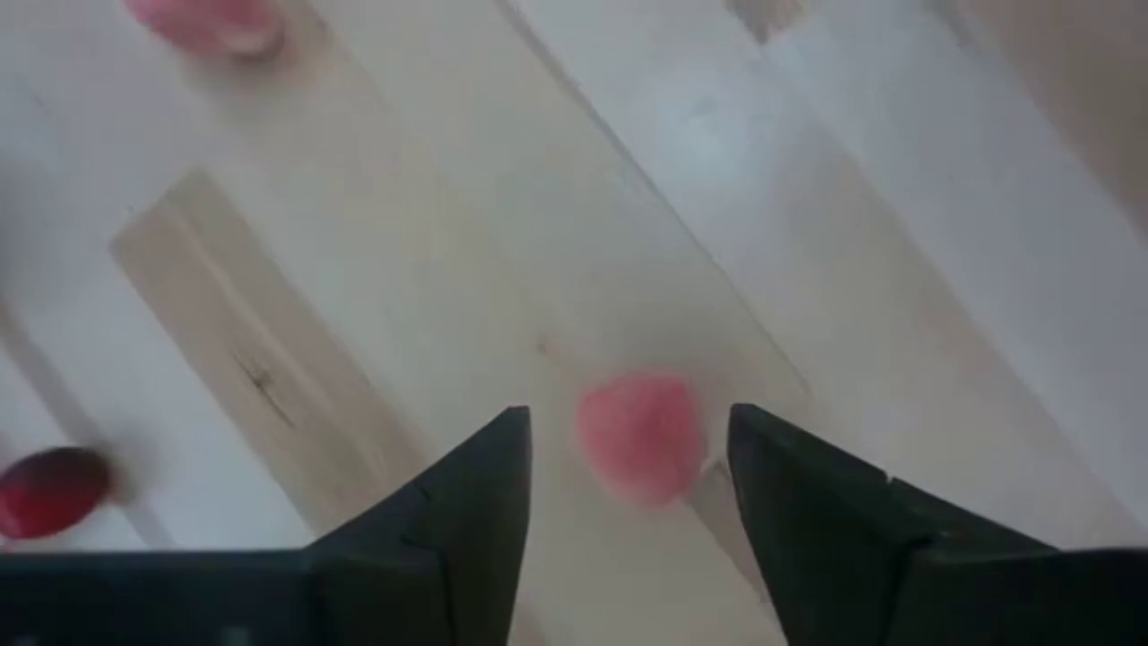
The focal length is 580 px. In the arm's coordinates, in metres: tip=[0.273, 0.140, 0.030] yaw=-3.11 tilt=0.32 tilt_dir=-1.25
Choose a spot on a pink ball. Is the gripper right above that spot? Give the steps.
Pink ball: pixel (639, 429)
Where the gripper would land: (632, 396)
Error right in the image ≈ 0.002 m
Error up in the image ≈ -0.007 m
Image right, in the arm's axes = (cos(yaw), sin(yaw)) = (cos(-3.11), sin(-3.11)) = (-1.000, -0.032)
Image up, in the arm's axes = (-sin(yaw), cos(yaw)) = (0.032, -1.000)
Move = error right × image right + error up × image up = 0.002 × (-1.000, -0.032) + (-0.007) × (0.032, -1.000) = (-0.002, 0.007) m
Target = tip + move = (0.273, 0.140) + (-0.002, 0.007) = (0.271, 0.147) m
Distance to move = √((-0.002)² + 0.007²) = 0.007 m
Lined up (within 0.02 m)? 0.007 < 0.02, so yes
